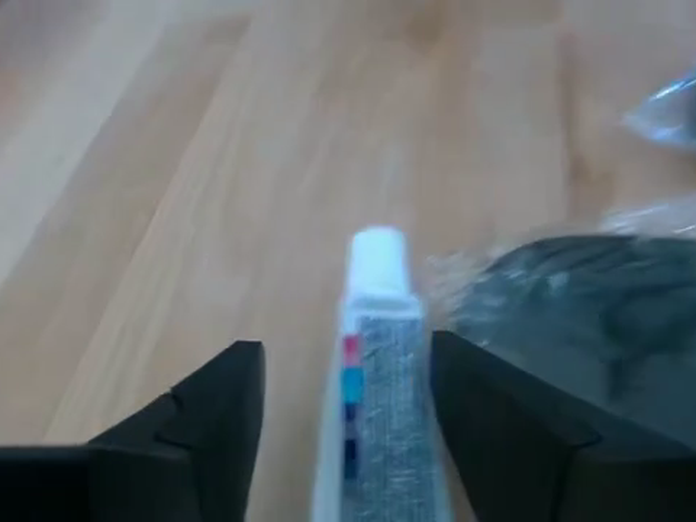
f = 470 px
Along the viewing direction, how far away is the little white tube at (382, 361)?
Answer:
About 10.3 cm.
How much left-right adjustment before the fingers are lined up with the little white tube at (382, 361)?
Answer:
0.8 cm to the right.
